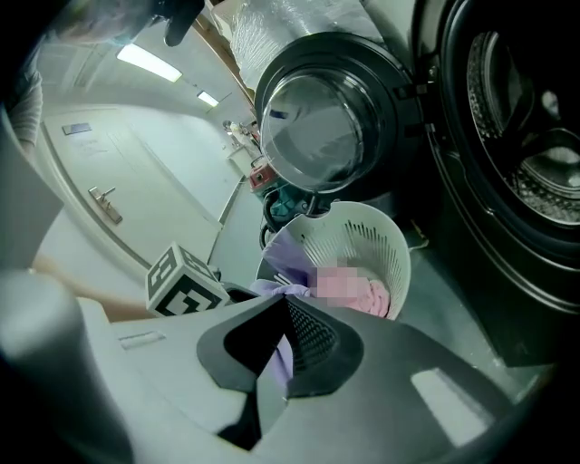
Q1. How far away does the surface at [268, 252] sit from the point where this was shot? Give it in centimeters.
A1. Roughly 37.8 centimeters.

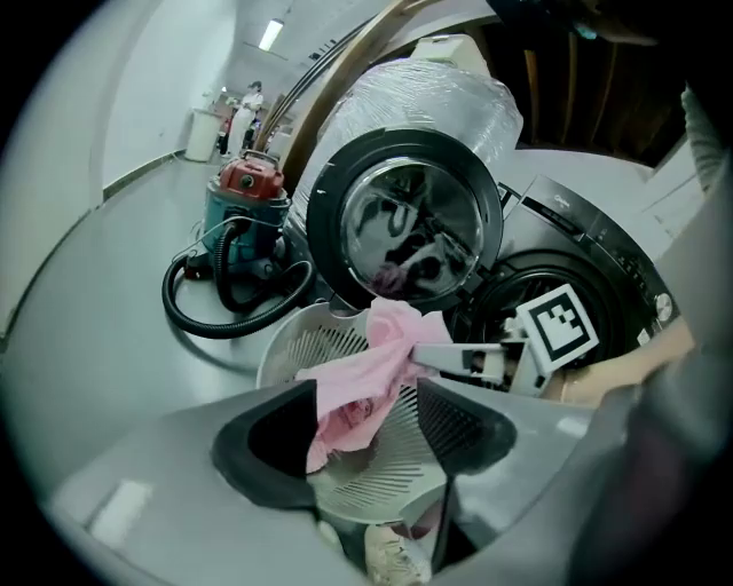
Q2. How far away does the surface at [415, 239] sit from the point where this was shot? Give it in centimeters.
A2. Roughly 31.7 centimeters.

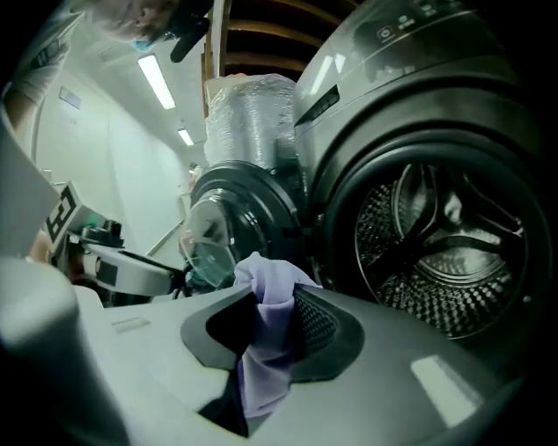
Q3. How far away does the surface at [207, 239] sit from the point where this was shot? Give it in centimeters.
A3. Roughly 32.0 centimeters.

